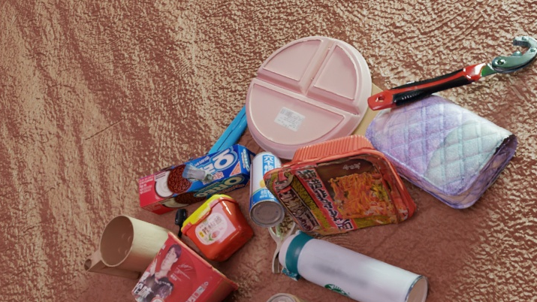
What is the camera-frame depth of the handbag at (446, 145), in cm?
100.4
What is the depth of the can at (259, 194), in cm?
108.0
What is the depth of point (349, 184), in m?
0.963
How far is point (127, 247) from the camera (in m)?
1.088
